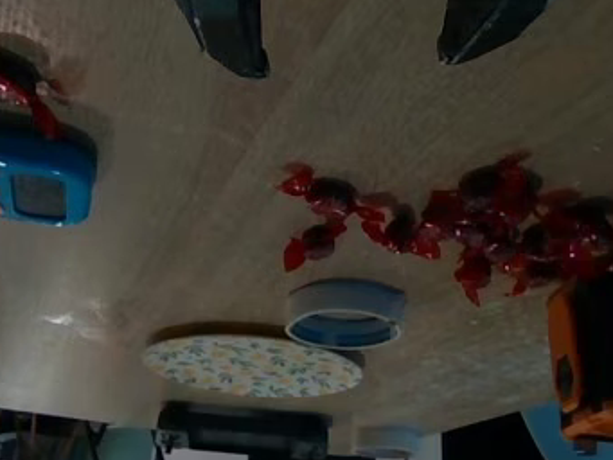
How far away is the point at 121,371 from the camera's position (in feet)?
2.37

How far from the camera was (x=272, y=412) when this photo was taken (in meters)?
0.83

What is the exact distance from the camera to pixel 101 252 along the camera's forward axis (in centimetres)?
45.2

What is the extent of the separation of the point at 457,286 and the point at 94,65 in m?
0.28

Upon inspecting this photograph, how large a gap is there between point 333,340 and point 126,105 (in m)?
0.28

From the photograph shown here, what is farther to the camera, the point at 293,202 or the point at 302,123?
the point at 293,202

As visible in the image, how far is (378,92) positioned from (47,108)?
0.456ft

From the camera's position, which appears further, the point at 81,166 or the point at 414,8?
the point at 81,166

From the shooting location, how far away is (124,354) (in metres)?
0.67

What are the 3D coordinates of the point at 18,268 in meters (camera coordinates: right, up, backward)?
(-0.194, -0.026, -0.490)

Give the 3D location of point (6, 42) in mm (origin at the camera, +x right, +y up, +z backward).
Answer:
(-116, 73, -273)

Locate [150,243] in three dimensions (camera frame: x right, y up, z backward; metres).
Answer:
(-0.093, -0.008, -0.434)

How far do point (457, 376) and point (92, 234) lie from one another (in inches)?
14.71

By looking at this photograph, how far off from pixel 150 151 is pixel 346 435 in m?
0.63

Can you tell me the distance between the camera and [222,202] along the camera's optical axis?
1.243ft

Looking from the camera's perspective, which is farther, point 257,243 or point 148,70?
point 257,243

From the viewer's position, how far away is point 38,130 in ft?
1.07

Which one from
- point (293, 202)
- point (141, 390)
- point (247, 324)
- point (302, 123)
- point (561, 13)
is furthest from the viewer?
point (141, 390)

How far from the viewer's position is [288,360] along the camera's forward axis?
614 millimetres

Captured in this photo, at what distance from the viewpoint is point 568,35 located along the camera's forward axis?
25.1cm

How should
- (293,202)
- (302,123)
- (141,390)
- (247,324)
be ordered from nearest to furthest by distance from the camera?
(302,123)
(293,202)
(247,324)
(141,390)

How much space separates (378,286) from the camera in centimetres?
47.2

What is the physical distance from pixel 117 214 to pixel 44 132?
0.328 feet
